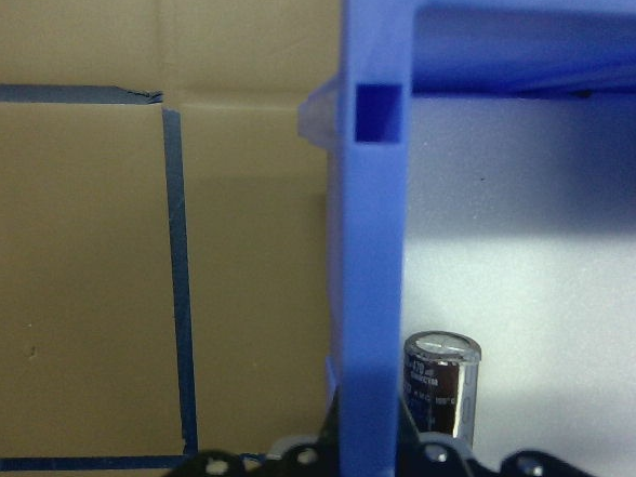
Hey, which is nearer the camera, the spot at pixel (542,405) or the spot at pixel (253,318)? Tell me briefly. Should be the spot at pixel (542,405).
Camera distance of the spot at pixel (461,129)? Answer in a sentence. Its depth is about 8.0 in.
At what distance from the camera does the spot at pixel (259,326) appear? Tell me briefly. 12.7 in.
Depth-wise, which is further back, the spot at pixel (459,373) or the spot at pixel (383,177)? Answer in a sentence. The farther one is the spot at pixel (459,373).
